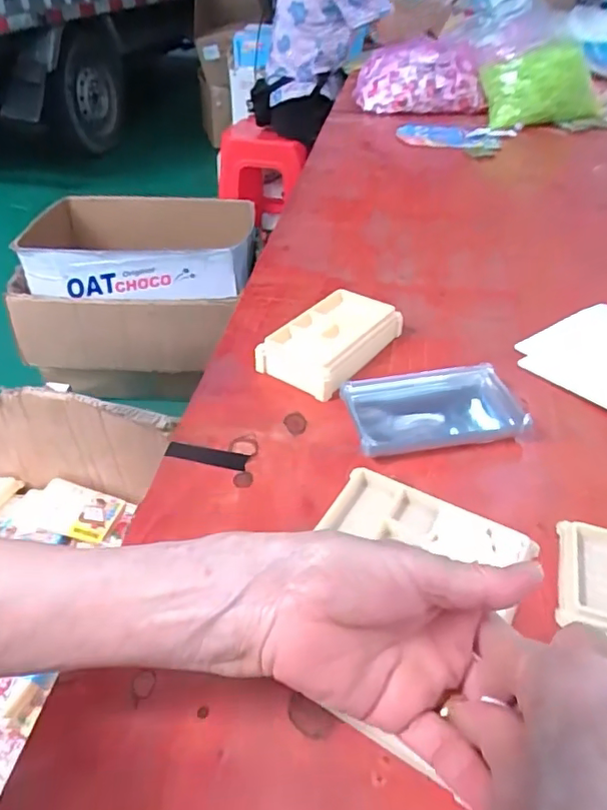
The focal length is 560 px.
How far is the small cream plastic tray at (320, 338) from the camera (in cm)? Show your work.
Opposite edges: (255, 369), (401, 315)
Real size ≈ 15.2 cm
Size in the image = √((401 - 255)² + (369 - 315)²) = 156 px
Distance = focal length · real size / size in the image = 560 · 15.2 / 156 = 54.6 cm
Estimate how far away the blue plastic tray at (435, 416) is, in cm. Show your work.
Opposite edges: (353, 422), (517, 399)
Real size ≈ 14.1 cm
Size in the image = √((517 - 353)² + (422 - 399)²) = 166 px
Distance = focal length · real size / size in the image = 560 · 14.1 / 166 = 47.6 cm
